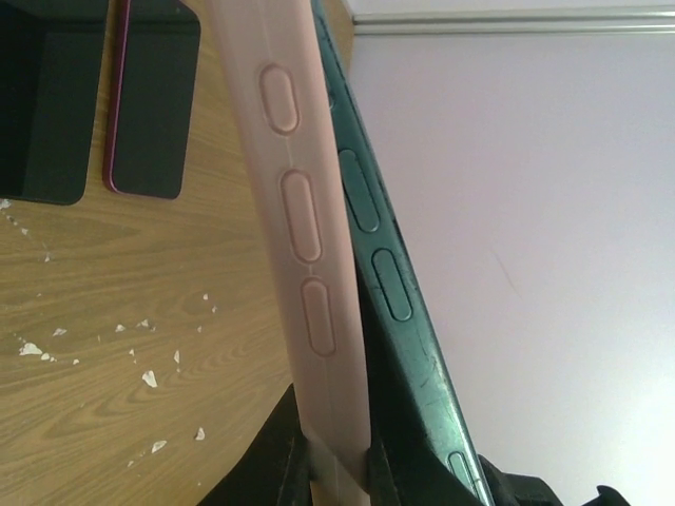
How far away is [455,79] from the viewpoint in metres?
0.721

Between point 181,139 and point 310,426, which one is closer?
point 310,426

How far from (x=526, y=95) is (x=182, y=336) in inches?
25.68

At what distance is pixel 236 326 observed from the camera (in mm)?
471

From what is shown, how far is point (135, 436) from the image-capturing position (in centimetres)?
33.8

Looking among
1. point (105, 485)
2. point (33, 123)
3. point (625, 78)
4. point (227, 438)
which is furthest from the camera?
point (625, 78)

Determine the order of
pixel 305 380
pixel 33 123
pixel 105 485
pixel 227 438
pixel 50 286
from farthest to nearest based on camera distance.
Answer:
pixel 227 438 > pixel 105 485 > pixel 50 286 > pixel 33 123 > pixel 305 380

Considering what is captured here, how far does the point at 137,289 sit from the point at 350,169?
0.296m

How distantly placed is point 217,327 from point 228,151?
0.181 meters

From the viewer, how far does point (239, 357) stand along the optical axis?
0.490 m

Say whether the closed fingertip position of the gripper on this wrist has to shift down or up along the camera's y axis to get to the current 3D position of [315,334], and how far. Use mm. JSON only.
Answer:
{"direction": "up", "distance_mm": 23}

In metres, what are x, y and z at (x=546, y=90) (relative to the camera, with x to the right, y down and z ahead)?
(0.349, -0.277, 0.678)

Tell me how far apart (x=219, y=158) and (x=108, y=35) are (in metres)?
0.146

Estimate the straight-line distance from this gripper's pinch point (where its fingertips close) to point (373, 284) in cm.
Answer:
4.0

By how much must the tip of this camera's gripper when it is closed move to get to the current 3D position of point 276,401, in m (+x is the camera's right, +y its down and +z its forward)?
(-0.089, 0.181, 0.523)

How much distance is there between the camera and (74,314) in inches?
10.51

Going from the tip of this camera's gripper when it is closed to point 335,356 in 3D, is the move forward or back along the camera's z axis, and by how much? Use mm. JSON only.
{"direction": "back", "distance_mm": 34}

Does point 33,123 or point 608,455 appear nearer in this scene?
point 33,123

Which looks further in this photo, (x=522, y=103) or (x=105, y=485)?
(x=522, y=103)

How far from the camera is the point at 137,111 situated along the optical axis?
0.282 metres

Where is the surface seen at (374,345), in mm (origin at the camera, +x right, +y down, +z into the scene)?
(7, 15, 71)

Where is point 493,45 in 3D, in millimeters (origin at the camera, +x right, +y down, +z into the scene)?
(268, -361, 700)

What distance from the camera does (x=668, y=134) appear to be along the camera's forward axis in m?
0.629

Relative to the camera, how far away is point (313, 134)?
53 mm

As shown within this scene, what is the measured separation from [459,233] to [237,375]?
0.448 meters

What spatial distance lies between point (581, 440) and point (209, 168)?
0.720 m

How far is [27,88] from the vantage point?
0.699 ft
